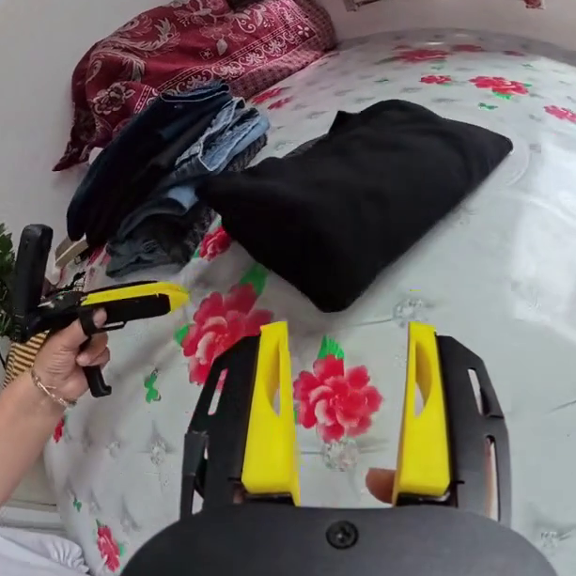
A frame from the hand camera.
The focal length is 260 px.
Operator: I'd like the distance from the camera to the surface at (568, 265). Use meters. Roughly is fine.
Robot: About 0.17 m.
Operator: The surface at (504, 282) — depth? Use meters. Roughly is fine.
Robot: About 0.19 m.
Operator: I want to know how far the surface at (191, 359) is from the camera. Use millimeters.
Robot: About 320 mm.
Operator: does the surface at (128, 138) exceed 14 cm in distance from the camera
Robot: Yes.
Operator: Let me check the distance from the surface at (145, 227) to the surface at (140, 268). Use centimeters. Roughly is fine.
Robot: About 11 cm.
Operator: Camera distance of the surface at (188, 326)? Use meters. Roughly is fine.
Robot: About 0.35 m.
